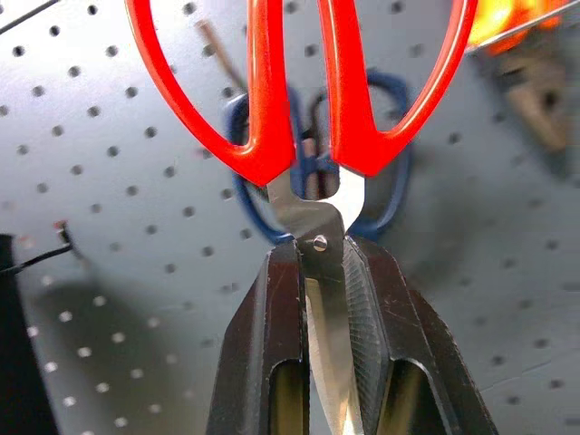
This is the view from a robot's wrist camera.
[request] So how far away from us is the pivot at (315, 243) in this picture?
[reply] 3.9 inches
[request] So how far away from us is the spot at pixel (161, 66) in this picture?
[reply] 3.5 inches
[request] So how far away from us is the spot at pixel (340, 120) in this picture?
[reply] 3.5 inches
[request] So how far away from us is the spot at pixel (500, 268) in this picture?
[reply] 7.9 inches
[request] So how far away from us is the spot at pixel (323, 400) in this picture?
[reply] 4.3 inches
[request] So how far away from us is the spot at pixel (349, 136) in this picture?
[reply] 3.6 inches
